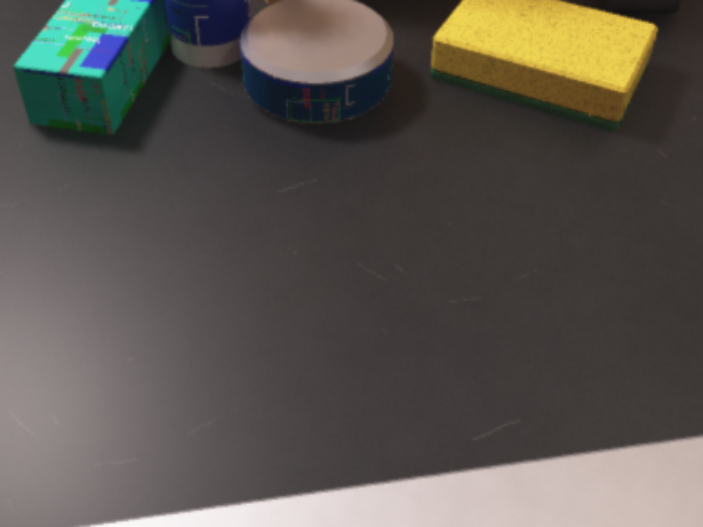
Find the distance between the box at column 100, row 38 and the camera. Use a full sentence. The box at column 100, row 38 has a depth from the camera of 47.6 cm.
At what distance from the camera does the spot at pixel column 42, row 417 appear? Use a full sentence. Seen from the camera, the spot at pixel column 42, row 417 lies at a depth of 36.1 cm.
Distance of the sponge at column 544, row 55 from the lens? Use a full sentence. Relative to the camera, the sponge at column 544, row 55 sits at a depth of 48.9 cm.
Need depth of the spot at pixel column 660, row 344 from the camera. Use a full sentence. The spot at pixel column 660, row 344 appears at a camera distance of 39.3 cm.
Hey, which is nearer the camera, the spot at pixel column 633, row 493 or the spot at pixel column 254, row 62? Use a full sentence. The nearer to the camera, of the spot at pixel column 633, row 493 and the spot at pixel column 254, row 62, is the spot at pixel column 633, row 493.
